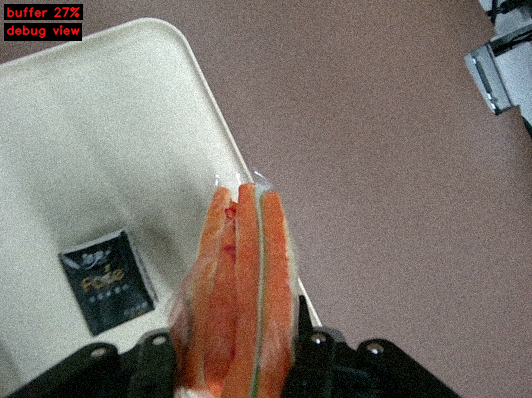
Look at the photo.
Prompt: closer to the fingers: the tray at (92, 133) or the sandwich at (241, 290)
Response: sandwich

